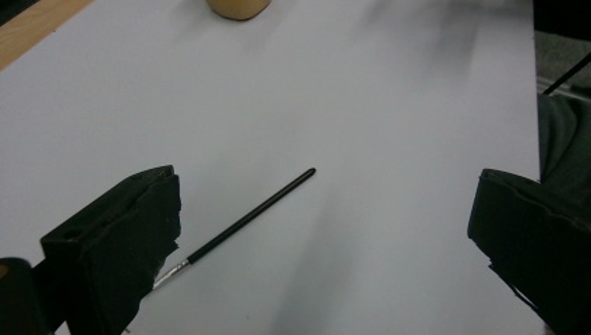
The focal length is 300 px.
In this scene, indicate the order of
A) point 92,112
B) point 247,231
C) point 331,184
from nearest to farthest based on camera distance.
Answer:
point 247,231 → point 331,184 → point 92,112

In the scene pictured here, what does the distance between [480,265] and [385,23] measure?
279mm

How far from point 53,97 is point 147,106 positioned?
92 mm

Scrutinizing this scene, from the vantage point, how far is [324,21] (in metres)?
0.35

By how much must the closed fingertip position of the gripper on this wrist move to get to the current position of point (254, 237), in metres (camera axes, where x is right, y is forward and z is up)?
(-0.039, 0.103, -0.043)

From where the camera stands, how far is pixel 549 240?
0.07 meters

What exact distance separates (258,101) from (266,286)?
0.17m

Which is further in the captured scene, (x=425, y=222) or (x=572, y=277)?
(x=425, y=222)

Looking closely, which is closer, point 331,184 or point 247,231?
point 247,231

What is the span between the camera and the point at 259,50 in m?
0.32

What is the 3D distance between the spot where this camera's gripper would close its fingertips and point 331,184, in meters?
0.13

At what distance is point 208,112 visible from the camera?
0.28 metres

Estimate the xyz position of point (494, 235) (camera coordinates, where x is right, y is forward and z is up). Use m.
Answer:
(0.054, 0.081, -0.018)

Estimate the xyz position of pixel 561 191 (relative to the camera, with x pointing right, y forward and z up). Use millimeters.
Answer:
(279, 316, -25)

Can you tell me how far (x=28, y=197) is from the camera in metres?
0.23

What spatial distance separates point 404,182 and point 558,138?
0.23 meters

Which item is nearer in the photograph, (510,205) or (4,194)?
(510,205)

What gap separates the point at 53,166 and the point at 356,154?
0.25 meters

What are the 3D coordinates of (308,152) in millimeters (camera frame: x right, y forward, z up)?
(11, 256, 13)

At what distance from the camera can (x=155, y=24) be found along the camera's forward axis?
34.4cm

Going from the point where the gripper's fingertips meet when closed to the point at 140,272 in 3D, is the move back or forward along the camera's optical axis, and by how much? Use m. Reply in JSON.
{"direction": "back", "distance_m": 0.042}

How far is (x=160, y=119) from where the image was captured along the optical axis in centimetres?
27.1

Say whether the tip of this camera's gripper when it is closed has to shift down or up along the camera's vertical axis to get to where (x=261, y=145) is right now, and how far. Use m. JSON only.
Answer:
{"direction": "up", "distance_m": 0.026}

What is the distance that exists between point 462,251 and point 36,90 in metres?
0.40

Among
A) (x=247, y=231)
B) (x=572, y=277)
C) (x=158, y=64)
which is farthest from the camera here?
(x=158, y=64)

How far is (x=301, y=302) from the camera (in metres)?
0.20

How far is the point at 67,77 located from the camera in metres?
0.30
